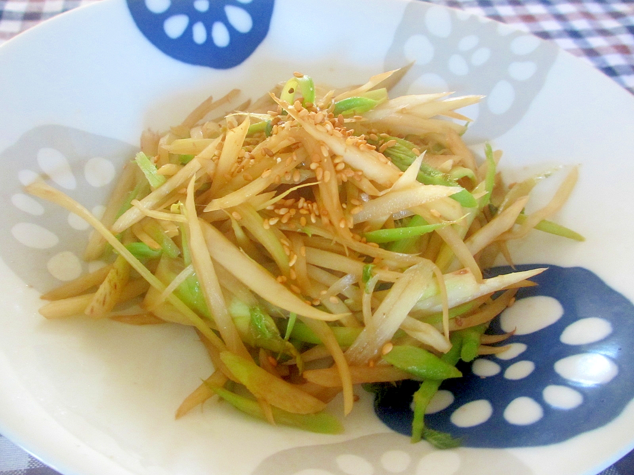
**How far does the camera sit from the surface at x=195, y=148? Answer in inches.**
7.9

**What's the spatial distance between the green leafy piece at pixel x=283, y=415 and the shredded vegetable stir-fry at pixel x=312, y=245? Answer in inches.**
2.0

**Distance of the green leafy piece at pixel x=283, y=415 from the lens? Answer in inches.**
6.9

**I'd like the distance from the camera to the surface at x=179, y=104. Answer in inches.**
9.2

